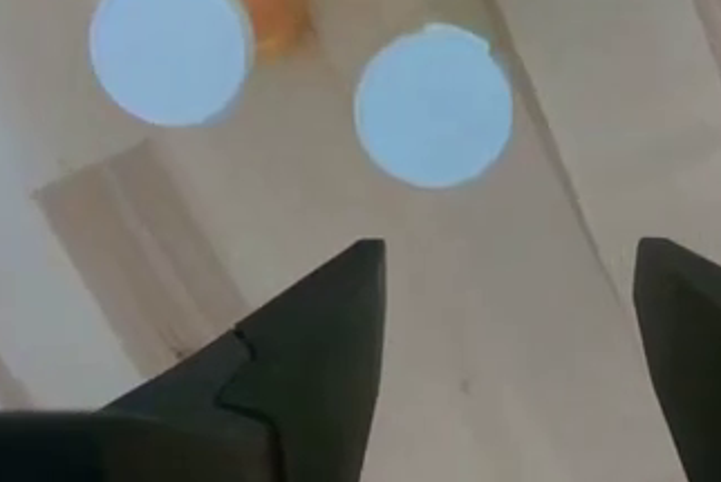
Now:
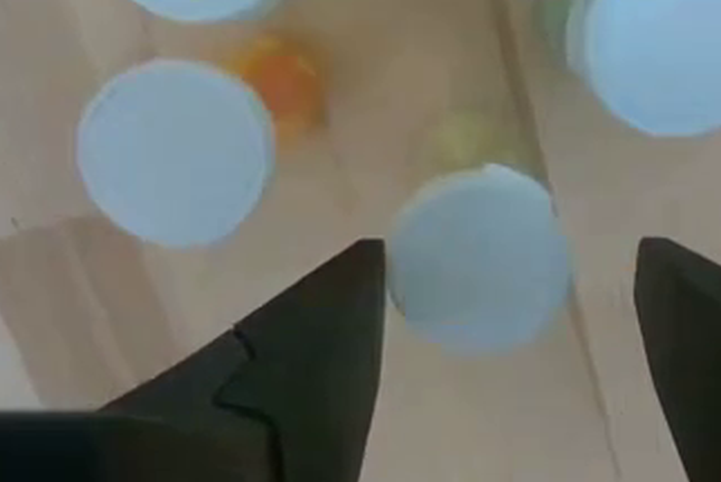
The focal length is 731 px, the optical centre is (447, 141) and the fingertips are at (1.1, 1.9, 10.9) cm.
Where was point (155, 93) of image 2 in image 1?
out of view
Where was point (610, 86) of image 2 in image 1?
out of view
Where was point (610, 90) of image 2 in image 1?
out of view
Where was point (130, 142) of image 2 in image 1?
[132, 37]
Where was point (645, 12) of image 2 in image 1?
out of view
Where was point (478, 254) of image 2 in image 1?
[432, 98]
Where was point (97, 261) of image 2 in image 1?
[136, 189]
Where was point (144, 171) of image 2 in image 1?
[147, 60]
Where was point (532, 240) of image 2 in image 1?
[477, 81]
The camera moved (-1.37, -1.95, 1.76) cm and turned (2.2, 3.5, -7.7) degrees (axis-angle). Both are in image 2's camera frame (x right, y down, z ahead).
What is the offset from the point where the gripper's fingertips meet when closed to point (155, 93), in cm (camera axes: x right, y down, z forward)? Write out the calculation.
Same point in image 1: out of view, so can't triangulate
Depth ≈ 9.7 cm
Right of the camera = (x − centre x) × depth ÷ focal length = (155 − 447) × 9.7 ÷ 731 = -3.9 cm
Down from the camera = (y − centre y) × depth ÷ focal length = (93 − 141) × 9.7 ÷ 731 = -0.6 cm
Offset = (right, down, depth) − fingertips = (-3.9, -0.6, 9.7) − (1.1, 1.9, 10.9) = (-5.0, -2.5, -1.2) cm
Would closing now pinch that exact spot? no
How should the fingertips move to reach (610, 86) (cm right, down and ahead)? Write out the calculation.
Same point in image 1: out of view, so can't triangulate
Depth ≈ 9.7 cm
Right of the camera = (x − centre x) × depth ÷ focal length = (610 − 447) × 9.7 ÷ 731 = 2.2 cm
Down from the camera = (y − centre y) × depth ÷ focal length = (86 − 141) × 9.7 ÷ 731 = -0.7 cm
Offset = (right, down, depth) − fingertips = (2.2, -0.7, 9.7) − (1.1, 1.9, 10.9) = (1.1, -2.6, -1.2) cm
Would closing now pinch that exact spot? no
